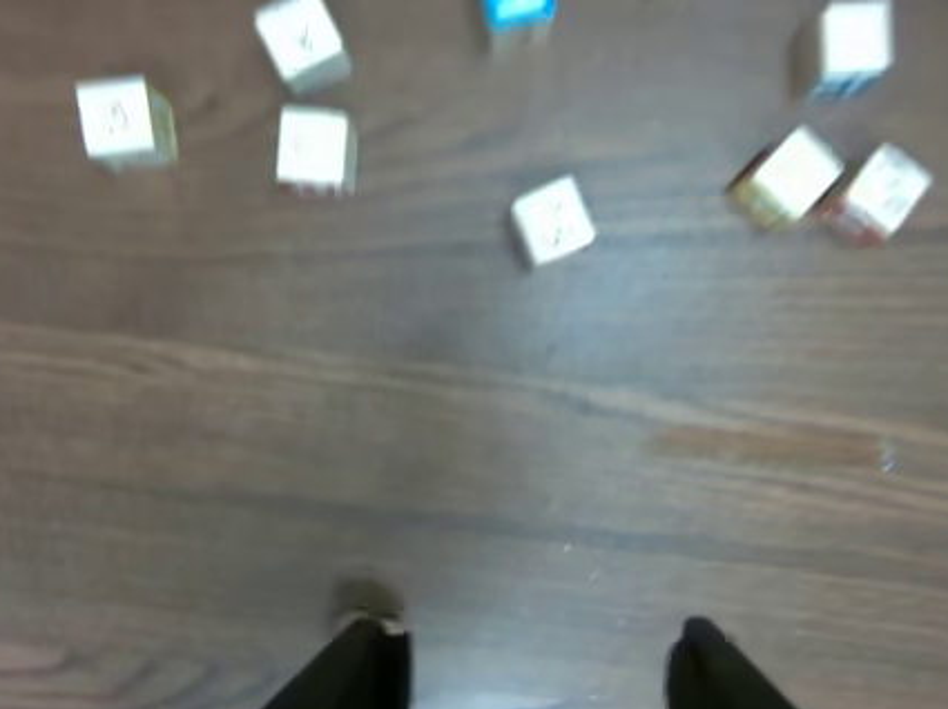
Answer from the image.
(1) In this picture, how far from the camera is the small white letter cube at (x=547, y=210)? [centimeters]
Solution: 32.7 centimetres
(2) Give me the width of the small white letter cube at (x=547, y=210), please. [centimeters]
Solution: 3.2 centimetres
